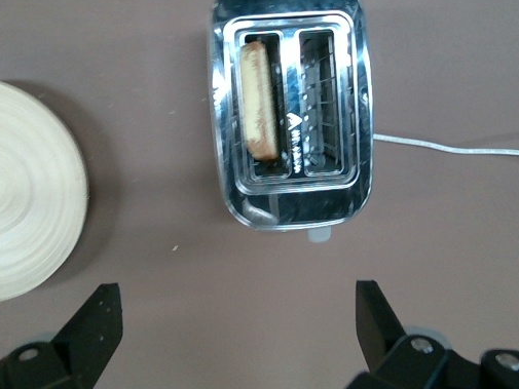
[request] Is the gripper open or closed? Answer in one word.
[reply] Open
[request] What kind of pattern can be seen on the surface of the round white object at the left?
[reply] It has fine concentric rings running around it.
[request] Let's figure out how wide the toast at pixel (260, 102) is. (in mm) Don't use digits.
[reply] Thirty-one millimetres
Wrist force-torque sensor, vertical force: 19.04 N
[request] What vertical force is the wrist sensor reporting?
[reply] The wrist sensor reports a vertical force of 19.04 N.
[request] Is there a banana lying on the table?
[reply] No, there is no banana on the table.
